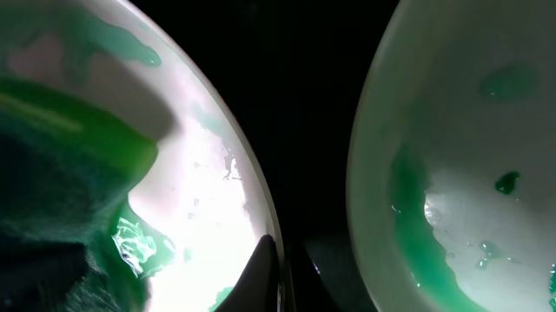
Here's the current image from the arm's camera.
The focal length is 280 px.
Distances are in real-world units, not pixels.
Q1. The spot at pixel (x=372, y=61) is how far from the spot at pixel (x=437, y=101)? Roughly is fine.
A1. About 2 cm

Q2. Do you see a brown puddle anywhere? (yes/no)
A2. No

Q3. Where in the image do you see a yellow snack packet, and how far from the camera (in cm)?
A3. Not in the image

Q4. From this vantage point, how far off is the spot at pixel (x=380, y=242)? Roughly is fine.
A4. About 9 cm

